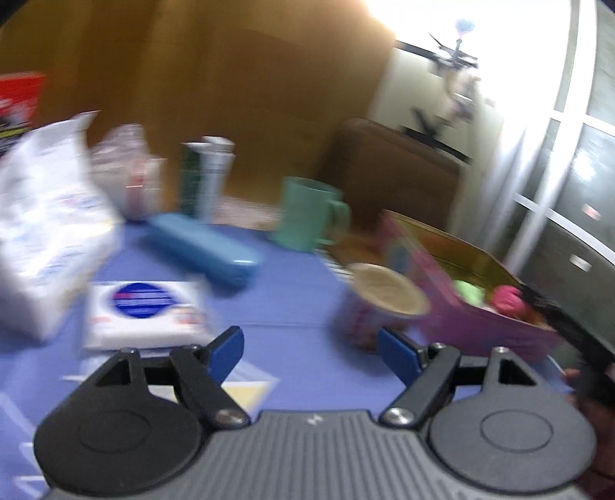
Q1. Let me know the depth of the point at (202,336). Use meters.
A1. Its depth is about 0.193 m.

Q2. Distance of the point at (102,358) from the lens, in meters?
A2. Looks like 0.142 m.

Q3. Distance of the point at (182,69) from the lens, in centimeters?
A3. Close to 31.7 cm.

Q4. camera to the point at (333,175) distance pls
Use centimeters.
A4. I'd estimate 47.8 cm.

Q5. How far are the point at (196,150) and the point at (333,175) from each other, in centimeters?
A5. Roughly 24.6 cm.

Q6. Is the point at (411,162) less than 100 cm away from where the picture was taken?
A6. yes

